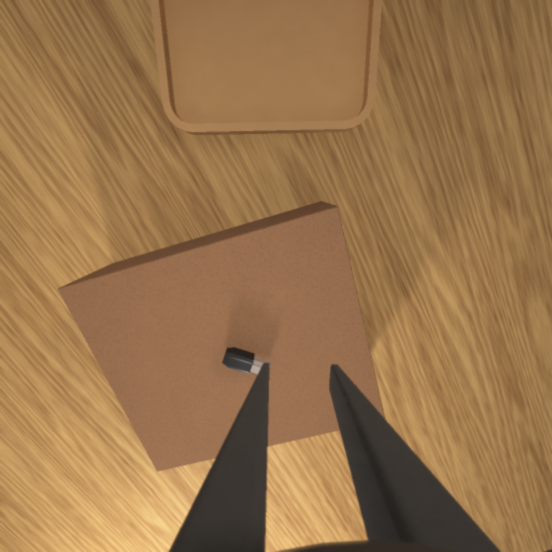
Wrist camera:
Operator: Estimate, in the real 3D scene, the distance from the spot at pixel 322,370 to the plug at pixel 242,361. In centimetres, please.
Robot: roughly 7.2 cm
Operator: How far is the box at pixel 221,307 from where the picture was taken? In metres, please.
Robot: Close to 0.237 m.
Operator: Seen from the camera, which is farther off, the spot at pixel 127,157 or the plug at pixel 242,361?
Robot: Farther: the spot at pixel 127,157
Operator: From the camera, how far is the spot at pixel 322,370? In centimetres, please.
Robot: Close to 25.5 cm.
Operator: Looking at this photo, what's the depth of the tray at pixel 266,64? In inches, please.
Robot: I'd say 10.1 in.
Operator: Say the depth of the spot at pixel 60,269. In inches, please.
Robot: The depth is 12.4 in.
